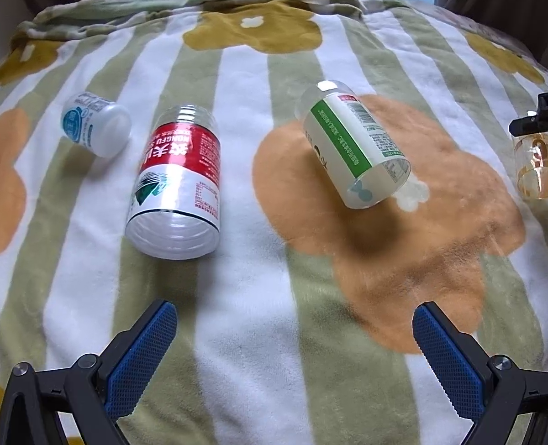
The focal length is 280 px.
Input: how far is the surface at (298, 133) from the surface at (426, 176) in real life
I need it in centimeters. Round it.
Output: The distance is about 14 centimeters.
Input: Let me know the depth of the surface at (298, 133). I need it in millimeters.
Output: The surface at (298, 133) sits about 277 millimeters away.
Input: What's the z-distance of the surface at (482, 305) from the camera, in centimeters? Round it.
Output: 18 centimeters from the camera.
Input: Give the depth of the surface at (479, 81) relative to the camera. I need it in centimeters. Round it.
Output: Looks like 34 centimeters.
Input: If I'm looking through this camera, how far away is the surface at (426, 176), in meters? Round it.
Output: Close to 0.25 meters.
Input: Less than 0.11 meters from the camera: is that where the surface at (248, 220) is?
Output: no
